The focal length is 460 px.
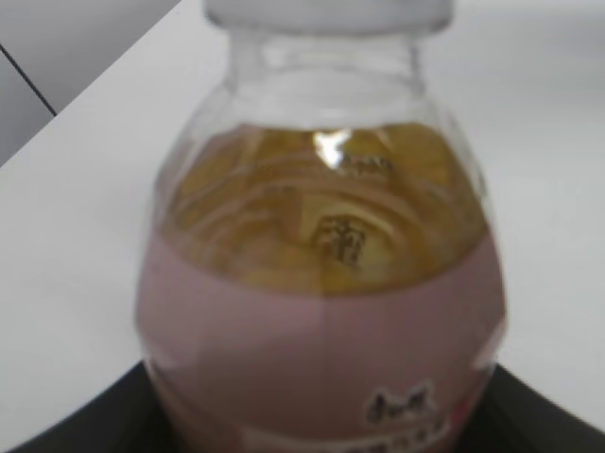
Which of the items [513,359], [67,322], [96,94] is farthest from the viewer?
[96,94]

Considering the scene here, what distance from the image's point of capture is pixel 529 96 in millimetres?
319

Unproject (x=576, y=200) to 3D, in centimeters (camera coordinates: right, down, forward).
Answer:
(14.9, -0.6, 25.5)

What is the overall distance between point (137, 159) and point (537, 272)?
10.93 inches

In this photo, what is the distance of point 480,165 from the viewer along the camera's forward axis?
11.46 inches

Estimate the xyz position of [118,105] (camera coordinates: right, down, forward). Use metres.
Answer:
(-0.161, -0.093, 0.409)

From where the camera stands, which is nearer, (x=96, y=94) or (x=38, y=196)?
(x=38, y=196)

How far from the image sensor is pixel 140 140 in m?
0.37

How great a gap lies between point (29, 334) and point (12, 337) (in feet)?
0.04

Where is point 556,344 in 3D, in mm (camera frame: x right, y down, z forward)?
(113, 60, 210)

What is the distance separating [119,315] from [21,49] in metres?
0.36

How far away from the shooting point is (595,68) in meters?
0.32

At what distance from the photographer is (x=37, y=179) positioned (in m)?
0.36

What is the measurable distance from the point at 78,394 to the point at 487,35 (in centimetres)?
37.8

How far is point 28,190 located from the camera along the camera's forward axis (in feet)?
1.18

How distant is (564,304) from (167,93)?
335mm

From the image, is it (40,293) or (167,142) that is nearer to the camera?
(40,293)

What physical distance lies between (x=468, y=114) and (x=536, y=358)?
17.5 cm

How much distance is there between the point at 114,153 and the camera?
36.4 cm

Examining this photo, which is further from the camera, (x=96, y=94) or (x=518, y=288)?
(x=96, y=94)

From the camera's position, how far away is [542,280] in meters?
0.23

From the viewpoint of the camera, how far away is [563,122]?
29.5 cm

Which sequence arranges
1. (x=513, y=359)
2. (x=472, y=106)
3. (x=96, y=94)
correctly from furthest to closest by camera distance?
(x=96, y=94), (x=472, y=106), (x=513, y=359)
